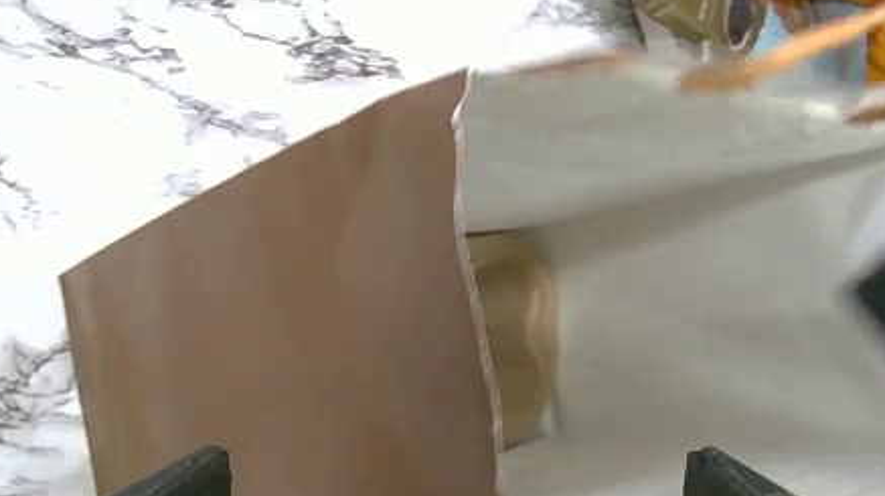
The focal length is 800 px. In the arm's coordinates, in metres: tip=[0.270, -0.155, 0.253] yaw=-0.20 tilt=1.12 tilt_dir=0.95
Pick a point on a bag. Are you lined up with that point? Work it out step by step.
Bag: at (290, 324)
Where the gripper would land, going straight down: (108, 450)
Gap right in the image ≈ -0.017 m (measured in the arm's xy plane; from this camera angle, the point appears right of the landing spot)
Gap up in the image ≈ 0.028 m
Image right, in the arm's axes = (cos(yaw), sin(yaw)) = (cos(-0.20), sin(-0.20)) = (0.980, -0.199)
Image up, in the arm's axes = (-sin(yaw), cos(yaw)) = (0.199, 0.980)
Move = gap right · image right + gap up · image up = -0.017 · (0.980, -0.199) + 0.028 · (0.199, 0.980) = (-0.011, 0.031) m
Goal = tip + move = (0.270, -0.155) + (-0.011, 0.031) = (0.259, -0.124) m
Length of the move = √((-0.011)² + 0.031²) = 0.033 m
Lined up (within 0.02 m)? 0.033 ≥ 0.02, so no
